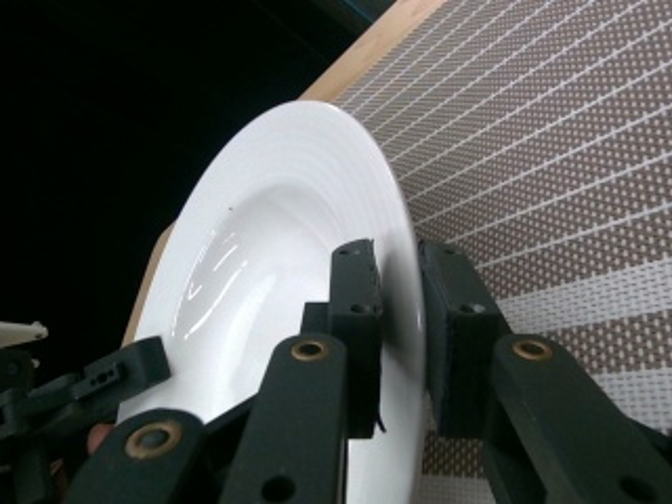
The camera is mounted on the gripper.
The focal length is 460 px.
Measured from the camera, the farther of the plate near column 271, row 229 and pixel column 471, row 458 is the plate near column 271, row 229.
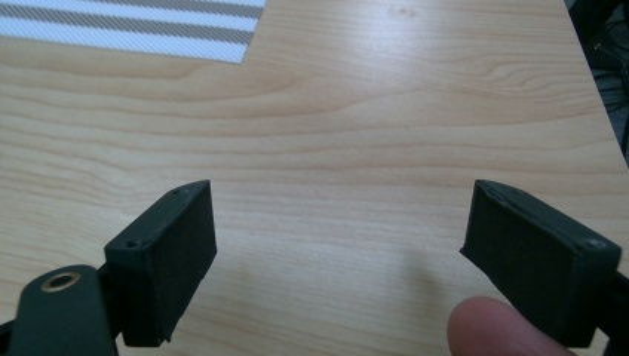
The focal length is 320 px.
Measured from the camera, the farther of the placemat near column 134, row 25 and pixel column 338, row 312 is the placemat near column 134, row 25.
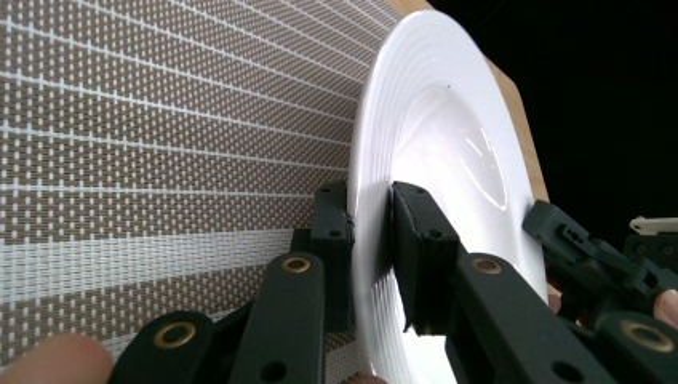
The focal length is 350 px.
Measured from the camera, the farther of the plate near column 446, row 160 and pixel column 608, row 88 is pixel column 608, row 88.
